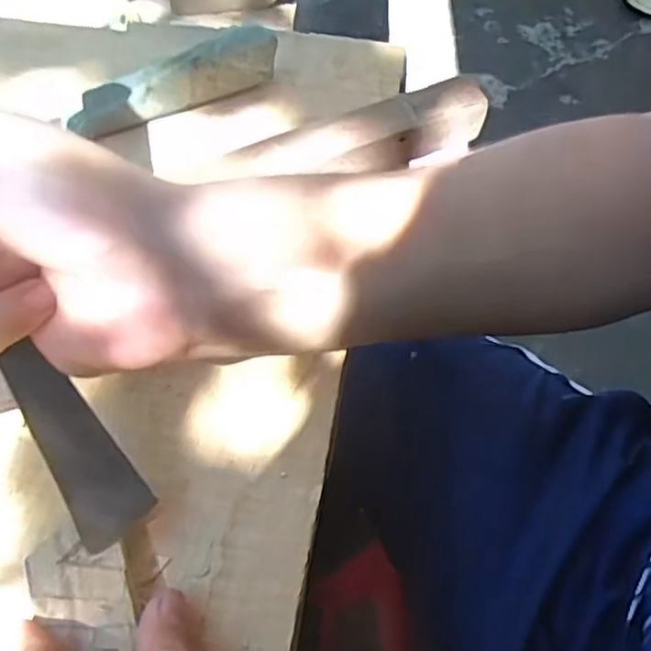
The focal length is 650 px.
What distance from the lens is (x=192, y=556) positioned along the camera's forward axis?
0.234m

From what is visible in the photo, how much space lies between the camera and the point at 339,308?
0.229 m

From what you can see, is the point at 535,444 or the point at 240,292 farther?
the point at 535,444

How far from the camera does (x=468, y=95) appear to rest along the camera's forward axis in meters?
0.330

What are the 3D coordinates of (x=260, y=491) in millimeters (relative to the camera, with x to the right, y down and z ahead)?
(-25, 63, 248)

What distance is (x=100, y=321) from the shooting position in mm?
195

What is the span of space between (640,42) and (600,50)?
0.099 m

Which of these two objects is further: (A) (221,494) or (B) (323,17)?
(B) (323,17)

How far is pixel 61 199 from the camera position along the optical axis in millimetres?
174

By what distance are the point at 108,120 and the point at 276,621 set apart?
252mm

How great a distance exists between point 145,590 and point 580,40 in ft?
5.899

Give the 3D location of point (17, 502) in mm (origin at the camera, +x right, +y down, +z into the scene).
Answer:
(-114, 66, 240)

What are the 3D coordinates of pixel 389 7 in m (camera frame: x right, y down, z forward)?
(0.168, -0.836, 1.709)

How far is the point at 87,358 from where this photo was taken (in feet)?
0.656

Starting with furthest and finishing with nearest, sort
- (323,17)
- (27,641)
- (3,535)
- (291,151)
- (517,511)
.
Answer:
(323,17) > (517,511) > (291,151) > (3,535) > (27,641)

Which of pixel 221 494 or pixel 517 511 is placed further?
pixel 517 511

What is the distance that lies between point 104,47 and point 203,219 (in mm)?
239

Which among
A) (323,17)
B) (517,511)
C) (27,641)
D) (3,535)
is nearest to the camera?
(27,641)

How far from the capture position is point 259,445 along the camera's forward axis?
0.847 feet

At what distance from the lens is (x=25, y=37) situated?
0.376 metres

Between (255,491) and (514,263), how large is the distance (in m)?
0.136

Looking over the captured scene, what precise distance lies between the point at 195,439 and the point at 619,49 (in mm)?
1749

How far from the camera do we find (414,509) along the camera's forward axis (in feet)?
1.508
